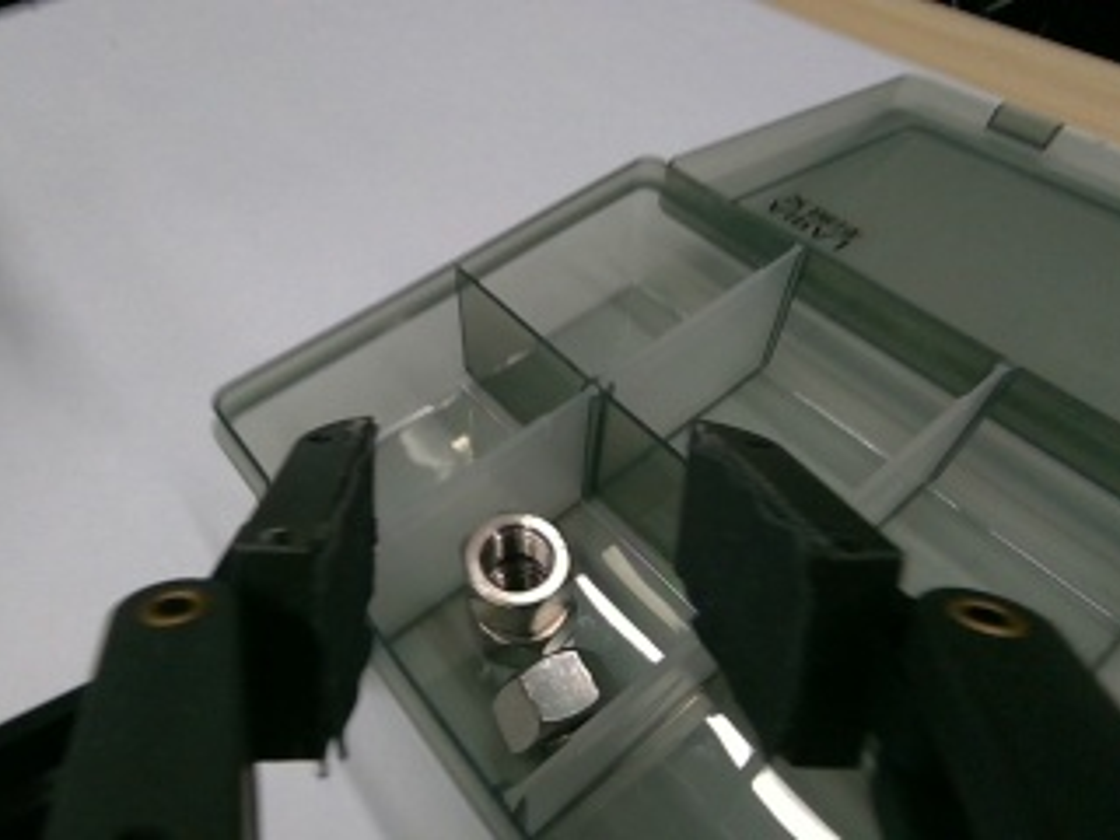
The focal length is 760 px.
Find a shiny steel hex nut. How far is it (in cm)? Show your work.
Location: (544, 701)
Edge pixels: (498, 724), (591, 677)
Apparent size = √((591 - 498)² + (724 - 677)²) = 104 px
Physical size ≈ 2.0 cm
Distance = focal length · physical size / apparent size = 760 · 2.0 / 104 = 14.6 cm
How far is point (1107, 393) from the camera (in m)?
0.187
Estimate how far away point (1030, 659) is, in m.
0.059
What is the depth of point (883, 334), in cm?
16.8
